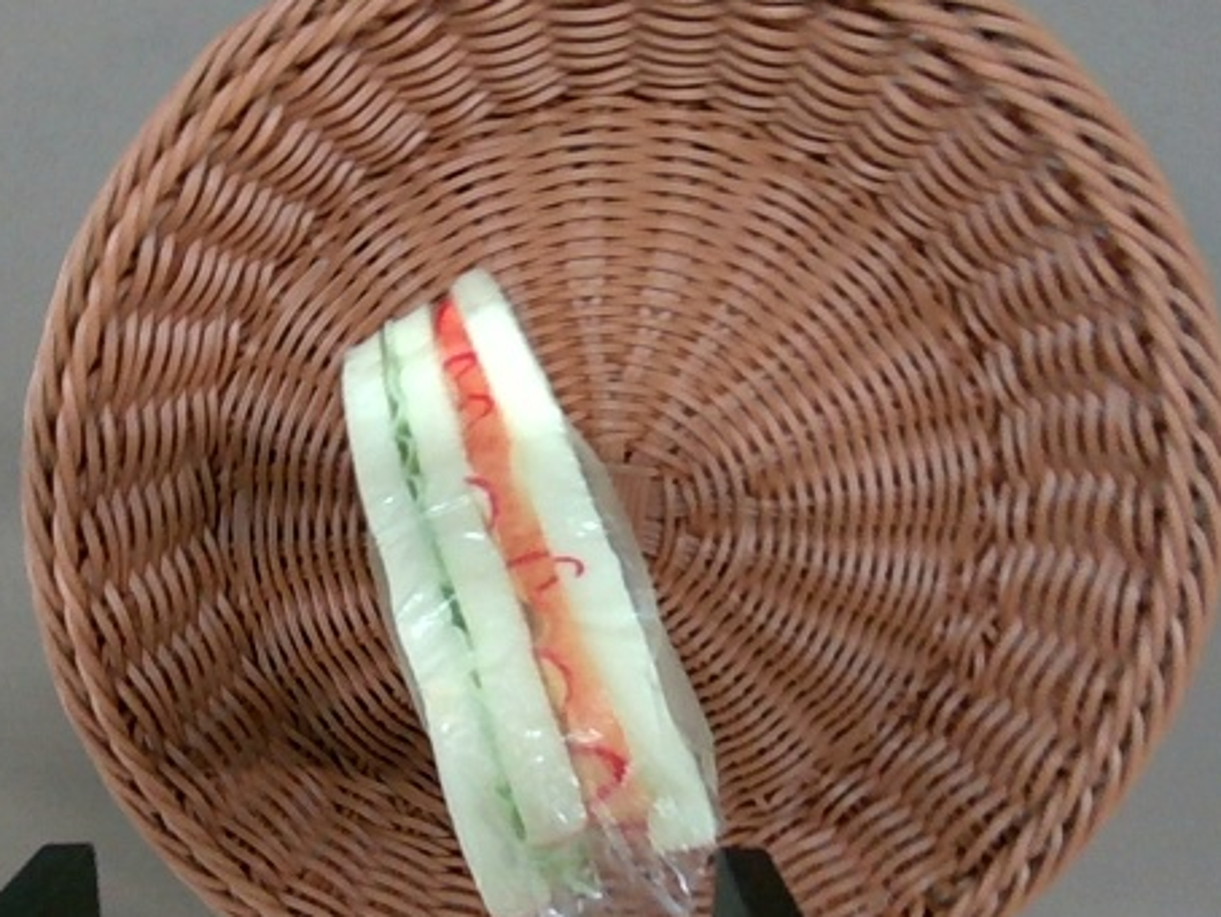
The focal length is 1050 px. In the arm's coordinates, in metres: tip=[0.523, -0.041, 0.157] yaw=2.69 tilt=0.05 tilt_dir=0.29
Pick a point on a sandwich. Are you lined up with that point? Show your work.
Sandwich: pixel (525, 627)
Where the gripper would land: (435, 757)
Error right in the image: about 0.018 m
Error up in the image: about 0.022 m
Image right, in the arm's axes = (cos(yaw), sin(yaw)) = (cos(2.69), sin(2.69)) = (-0.900, 0.436)
Image up, in the arm's axes = (-sin(yaw), cos(yaw)) = (-0.436, -0.900)
Move = error right * image right + error up * image up = 0.018 * (-0.900, 0.436) + 0.022 * (-0.436, -0.900) = (-0.026, -0.012) m
Goal = tip + move = (0.523, -0.041) + (-0.026, -0.012) = (0.497, -0.053) m
Length of the move = sqrt((-0.026)^2 + (-0.012)^2) = 0.029 m
Lined up (within 0.02 m)? 0.029 >= 0.02, so no
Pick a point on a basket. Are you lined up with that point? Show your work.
Basket: pixel (915, 275)
Where the gripper would land: (435, 757)
Error right in the image: about 0.122 m
Error up in the image: about 0.094 m
Image right, in the arm's axes = (cos(yaw), sin(yaw)) = (cos(2.69), sin(2.69)) = (-0.900, 0.436)
Image up, in the arm's axes = (-sin(yaw), cos(yaw)) = (-0.436, -0.900)
Move = error right * image right + error up * image up = 0.122 * (-0.900, 0.436) + 0.094 * (-0.436, -0.900) = (-0.151, -0.031) m
Goal = tip + move = (0.523, -0.041) + (-0.151, -0.031) = (0.372, -0.072) m
Length of the move = sqrt((-0.151)^2 + (-0.031)^2) = 0.154 m
Lined up (within 0.02 m)? 0.154 >= 0.02, so no
